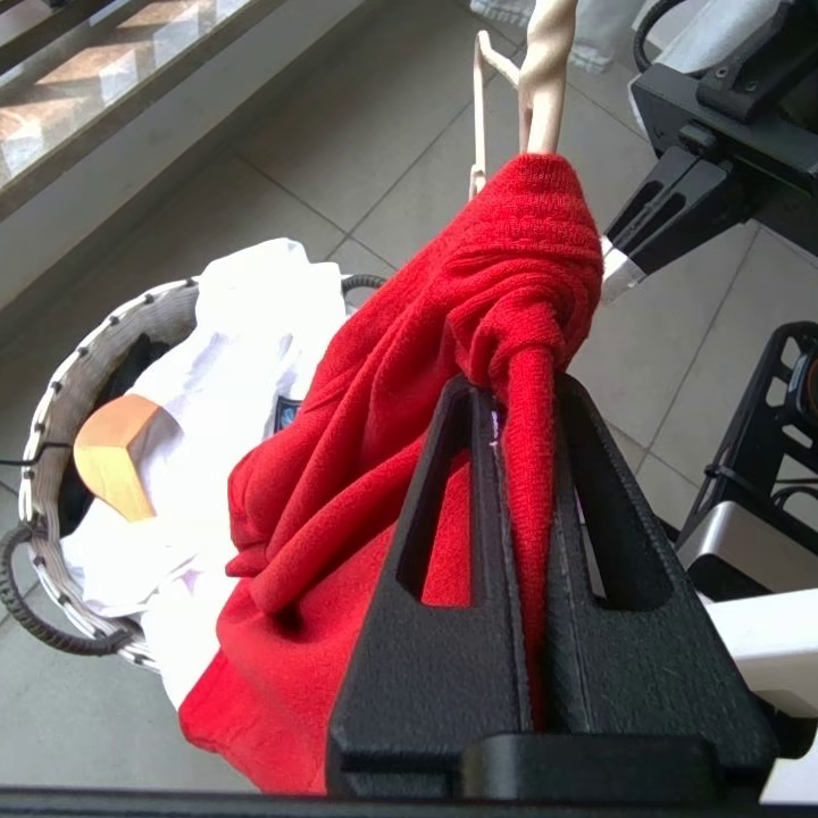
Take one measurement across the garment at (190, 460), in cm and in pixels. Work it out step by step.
True span ≈ 38.2 cm
Opposite edges: (131, 615), (276, 239)
Span in the image = √((276 − 131)² + (615 − 239)²) = 403 px
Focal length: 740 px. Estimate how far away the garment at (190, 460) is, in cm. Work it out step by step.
Depth = focal length × true span / span in the image = 740 × 38.2 / 403 = 70.1 cm
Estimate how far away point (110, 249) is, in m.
1.07
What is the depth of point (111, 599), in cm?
63.3
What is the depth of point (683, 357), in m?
1.33
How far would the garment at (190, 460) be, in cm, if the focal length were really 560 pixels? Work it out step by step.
Depth = focal length × true span / span in the image = 560 × 38.2 / 403 = 53.1 cm
